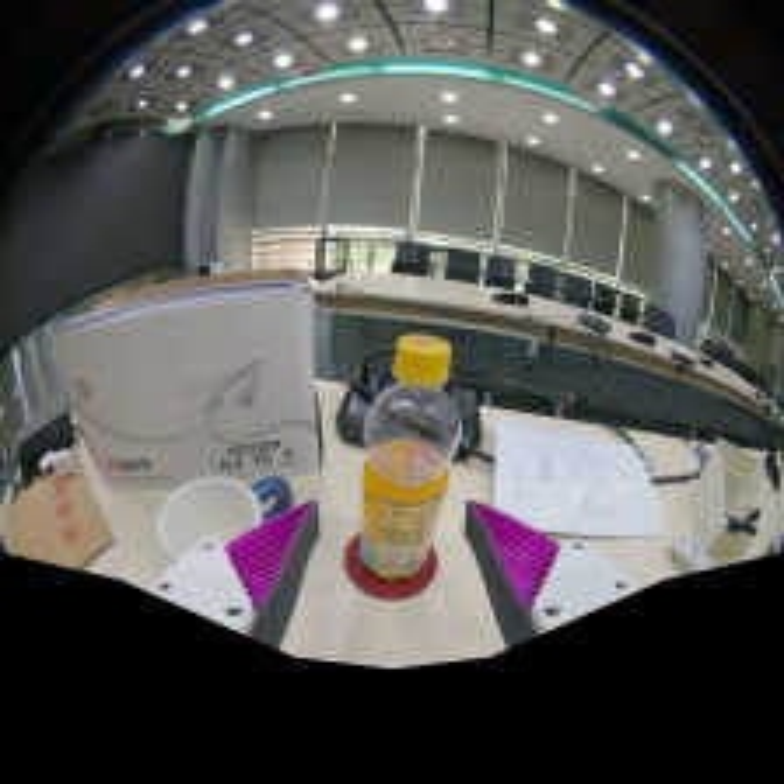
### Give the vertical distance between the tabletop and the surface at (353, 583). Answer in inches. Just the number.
0.0

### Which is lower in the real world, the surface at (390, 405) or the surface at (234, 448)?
surface at (234, 448)

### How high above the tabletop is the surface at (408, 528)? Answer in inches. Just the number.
3.8

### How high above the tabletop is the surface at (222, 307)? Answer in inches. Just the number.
8.4

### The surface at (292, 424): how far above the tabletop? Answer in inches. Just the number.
3.2

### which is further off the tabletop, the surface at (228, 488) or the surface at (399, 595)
surface at (228, 488)

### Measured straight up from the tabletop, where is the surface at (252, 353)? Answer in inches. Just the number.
6.6

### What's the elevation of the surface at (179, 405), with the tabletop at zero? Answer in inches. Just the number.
4.8

